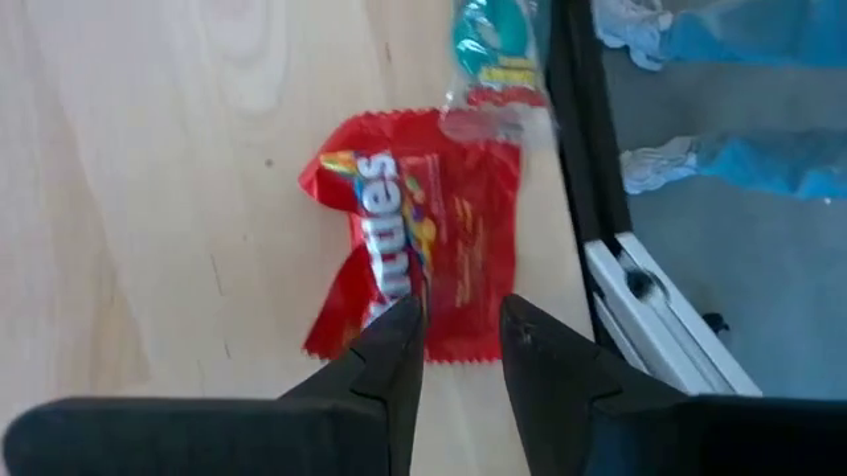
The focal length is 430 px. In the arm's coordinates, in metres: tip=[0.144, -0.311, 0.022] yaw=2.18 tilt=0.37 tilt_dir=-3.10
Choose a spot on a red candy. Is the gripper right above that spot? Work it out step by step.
Red candy: at (422, 232)
Where the gripper would land: (446, 302)
Gap right in the picture ~ -0.007 m
Gap up in the picture ~ 0.021 m
Picture right, in the arm's axes = (cos(yaw), sin(yaw)) = (cos(2.18), sin(2.18)) = (-0.572, 0.820)
Picture up, in the arm's axes = (-sin(yaw), cos(yaw)) = (-0.820, -0.572)
Move = gap right * picture right + gap up * picture up = -0.007 * (-0.572, 0.820) + 0.021 * (-0.820, -0.572) = (-0.013, -0.018) m
New position = tip + move = (0.144, -0.311) + (-0.013, -0.018) = (0.131, -0.329) m
Distance to move = sqrt((-0.013)**2 + (-0.018)**2) = 0.022 m
Lined up (within 0.02 m)? 0.022 >= 0.02, so no
